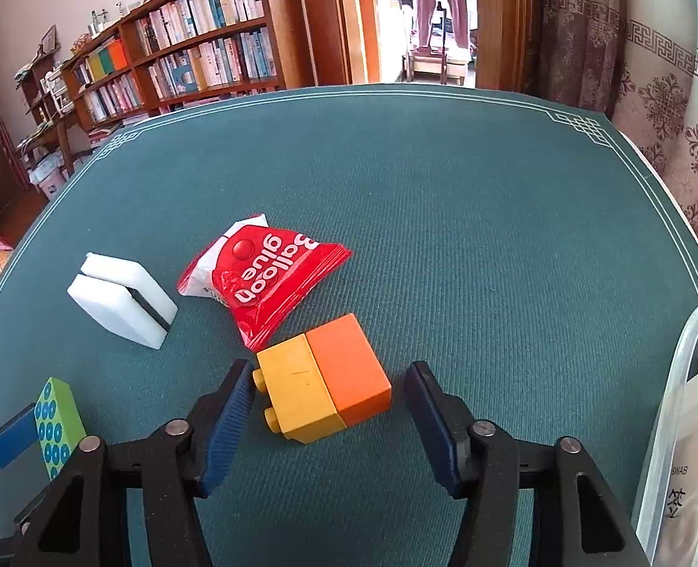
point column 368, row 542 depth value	0.088 m
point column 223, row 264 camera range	0.142 m
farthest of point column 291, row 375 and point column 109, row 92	point column 109, row 92
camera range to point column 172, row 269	0.180 m
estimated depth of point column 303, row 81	1.030 m
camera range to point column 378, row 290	0.156 m
